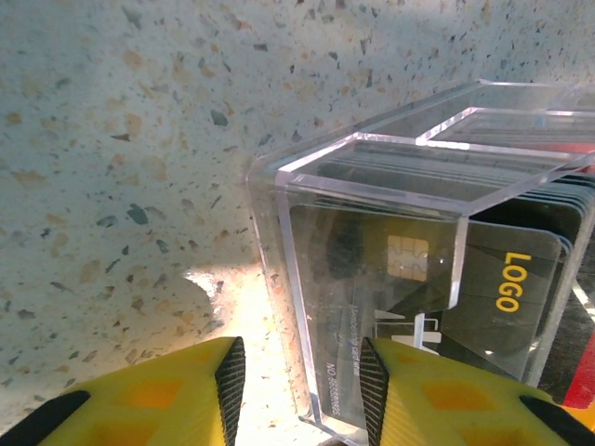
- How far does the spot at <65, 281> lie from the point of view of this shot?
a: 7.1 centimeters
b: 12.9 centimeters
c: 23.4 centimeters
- a
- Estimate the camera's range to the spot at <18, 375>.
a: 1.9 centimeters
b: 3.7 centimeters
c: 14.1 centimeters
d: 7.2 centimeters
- d
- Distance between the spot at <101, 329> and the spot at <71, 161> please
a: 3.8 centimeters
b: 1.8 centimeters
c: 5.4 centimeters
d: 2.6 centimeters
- a
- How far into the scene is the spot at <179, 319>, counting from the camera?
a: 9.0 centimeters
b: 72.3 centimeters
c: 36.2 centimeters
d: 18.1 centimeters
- a
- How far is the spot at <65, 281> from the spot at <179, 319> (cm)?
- 2.8 centimeters
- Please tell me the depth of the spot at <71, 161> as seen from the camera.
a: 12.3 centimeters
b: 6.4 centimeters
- b
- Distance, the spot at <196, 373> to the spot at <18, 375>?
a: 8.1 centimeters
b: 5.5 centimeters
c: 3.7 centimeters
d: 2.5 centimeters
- c
